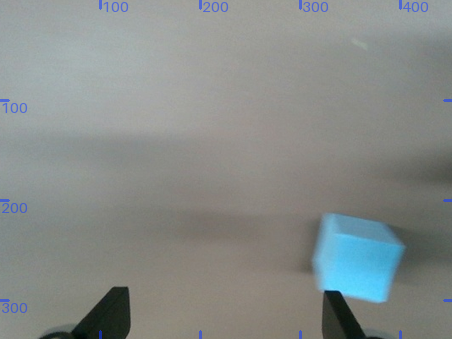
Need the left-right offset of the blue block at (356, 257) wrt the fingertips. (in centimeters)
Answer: 10.5cm right
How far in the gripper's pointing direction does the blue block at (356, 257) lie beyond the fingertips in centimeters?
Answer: 12.0cm
